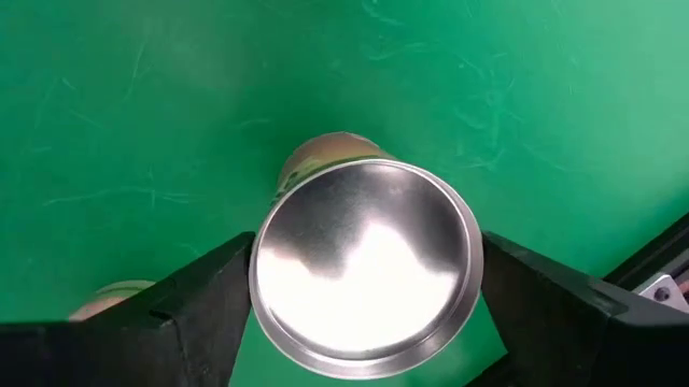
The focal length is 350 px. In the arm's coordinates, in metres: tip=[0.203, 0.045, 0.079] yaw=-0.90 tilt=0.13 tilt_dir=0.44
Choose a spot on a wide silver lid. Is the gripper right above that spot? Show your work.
Wide silver lid: at (367, 269)
Where the gripper would land: (375, 252)
Gap right in the picture ≈ -0.003 m
Gap up in the picture ≈ -0.003 m
Picture right, in the arm's axes = (cos(yaw), sin(yaw)) = (cos(-0.90), sin(-0.90)) = (0.622, -0.783)
Picture up, in the arm's axes = (-sin(yaw), cos(yaw)) = (0.783, 0.622)
Move = gap right × picture right + gap up × picture up = -0.003 × (0.622, -0.783) + (-0.003) × (0.783, 0.622) = (-0.004, 0.000) m
Goal = tip + move = (0.203, 0.045) + (-0.004, 0.000) = (0.199, 0.045) m
Length of the move = √((-0.004)² + 0.000²) = 0.004 m
Lined up (within 0.02 m)? 0.004 < 0.02, so yes
